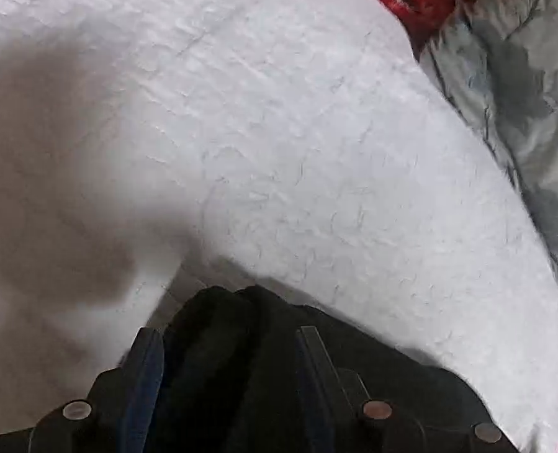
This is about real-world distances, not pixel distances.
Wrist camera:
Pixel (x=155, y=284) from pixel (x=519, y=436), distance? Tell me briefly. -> The 3D distance between pixel (x=155, y=284) and pixel (x=519, y=436) comes to 0.487 meters.
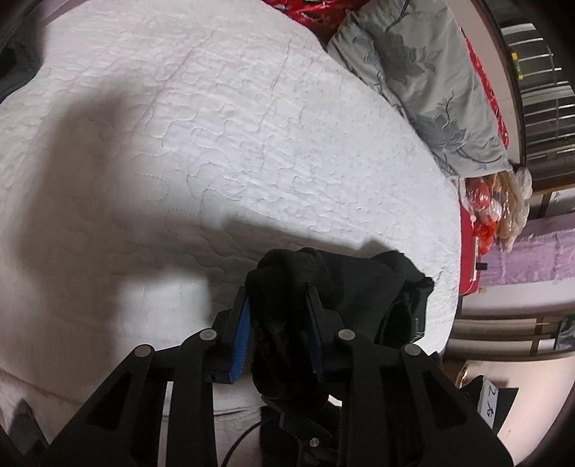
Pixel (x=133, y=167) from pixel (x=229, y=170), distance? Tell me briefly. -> The 3D distance between pixel (x=133, y=167) and pixel (x=229, y=170) comes to 0.075 meters.
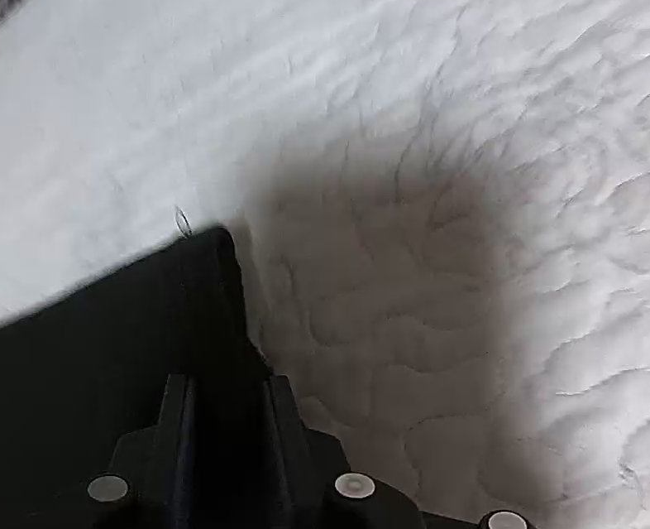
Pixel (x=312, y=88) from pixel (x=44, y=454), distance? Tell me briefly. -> The 3D distance between pixel (x=312, y=88) and pixel (x=44, y=454) comes to 0.179 meters.
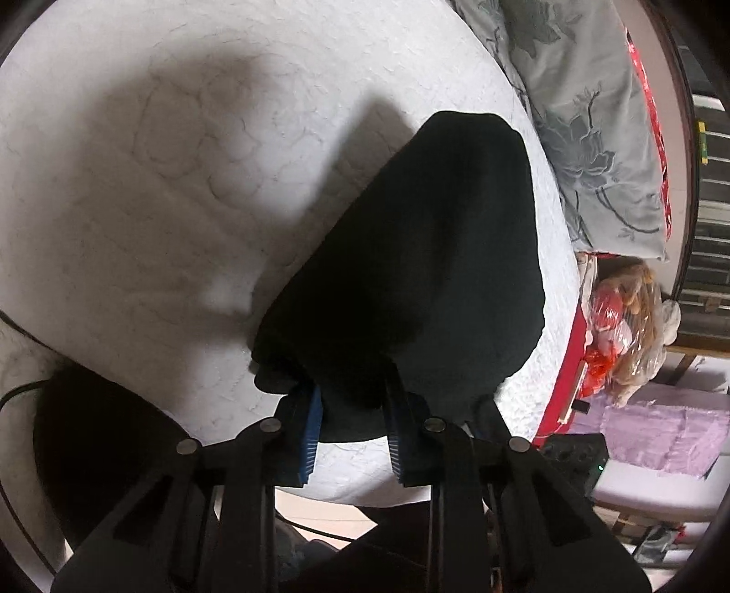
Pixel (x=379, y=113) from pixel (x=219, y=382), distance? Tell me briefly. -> The 3D distance between pixel (x=379, y=113) and pixel (x=219, y=382) comes to 0.171 meters.
